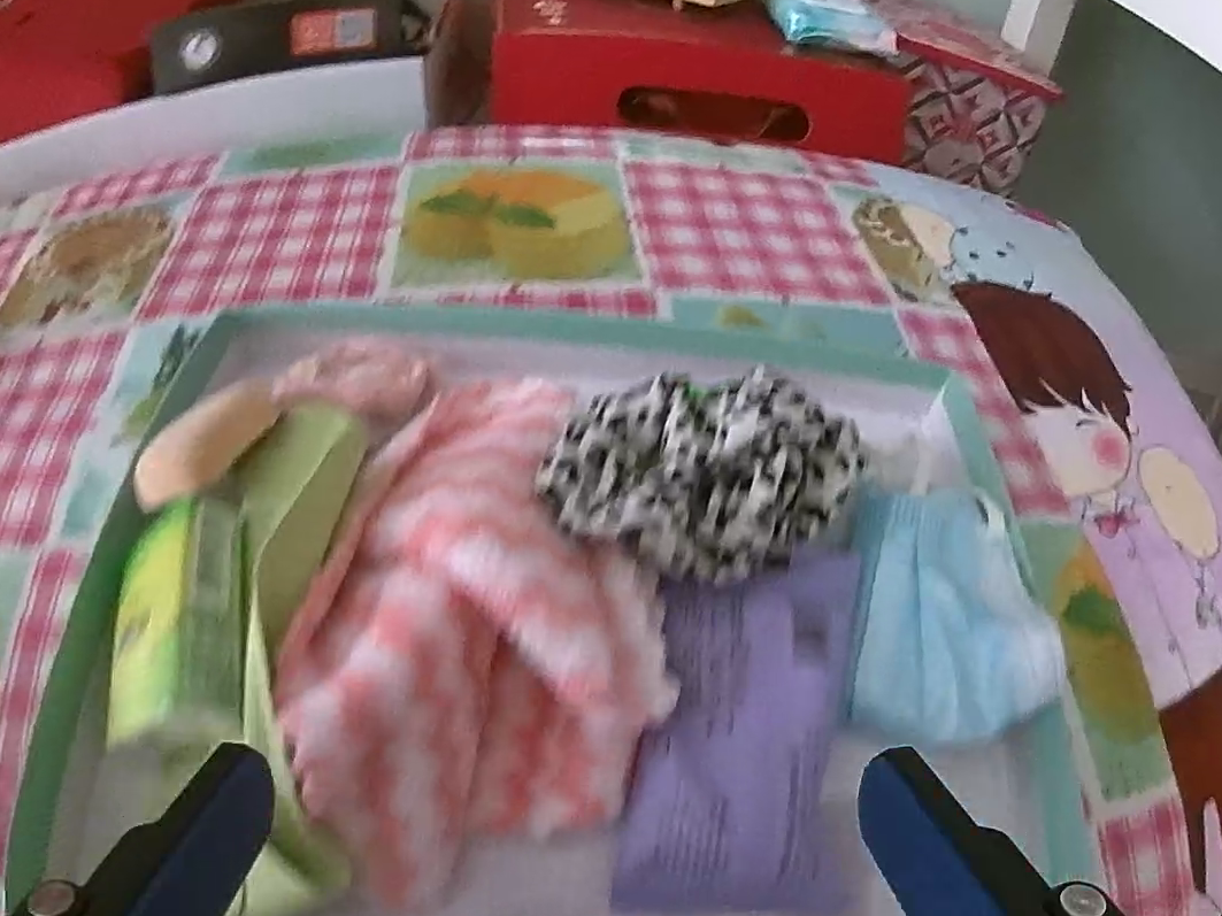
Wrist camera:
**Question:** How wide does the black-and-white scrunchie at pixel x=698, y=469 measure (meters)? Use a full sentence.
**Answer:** The span of the black-and-white scrunchie at pixel x=698, y=469 from edge to edge is 0.079 meters.

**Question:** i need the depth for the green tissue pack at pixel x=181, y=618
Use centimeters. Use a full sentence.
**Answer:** The camera sees the green tissue pack at pixel x=181, y=618 at a depth of 15.7 centimeters.

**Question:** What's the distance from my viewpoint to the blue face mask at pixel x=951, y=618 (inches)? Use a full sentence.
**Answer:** Relative to the camera, the blue face mask at pixel x=951, y=618 sits at a depth of 7.2 inches.

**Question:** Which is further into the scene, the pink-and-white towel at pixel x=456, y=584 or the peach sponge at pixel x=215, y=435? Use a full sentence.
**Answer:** Depth comparison of the pink-and-white towel at pixel x=456, y=584 and the peach sponge at pixel x=215, y=435: the farther is the peach sponge.

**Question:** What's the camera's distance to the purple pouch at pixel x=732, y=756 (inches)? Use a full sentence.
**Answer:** The purple pouch at pixel x=732, y=756 has a depth from the camera of 6.7 inches.

